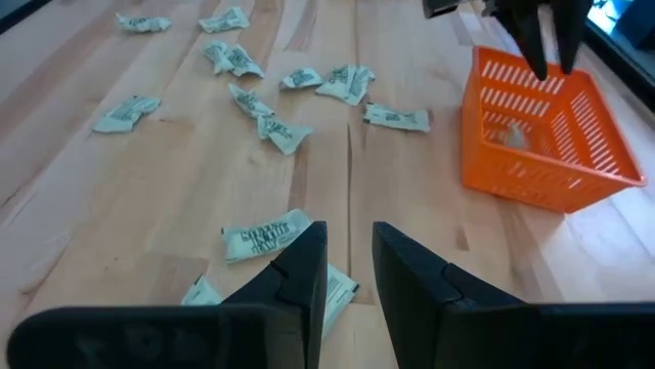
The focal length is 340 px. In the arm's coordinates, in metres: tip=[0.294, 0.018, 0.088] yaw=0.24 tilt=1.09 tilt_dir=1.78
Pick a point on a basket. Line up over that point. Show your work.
Basket: at (574, 167)
Going straight down, the gripper lands at: (332, 340)
Offset right in the picture ≈ 0.157 m
Offset up in the picture ≈ 0.094 m
Picture right, in the arm's axes = (cos(yaw), sin(yaw)) = (cos(0.24), sin(0.24)) = (0.971, 0.238)
Picture up, in the arm's axes = (-sin(yaw), cos(yaw)) = (-0.238, 0.971)
Move = offset right × picture right + offset up × picture up = 0.157 × (0.971, 0.238) + 0.094 × (-0.238, 0.971) = (0.130, 0.129) m
Target = tip + move = (0.294, 0.018) + (0.130, 0.129) = (0.424, 0.147) m
Length of the move = √(0.130² + 0.129²) = 0.183 m
Lined up before moving (within 0.02 m)? 0.183 ≥ 0.02, so no
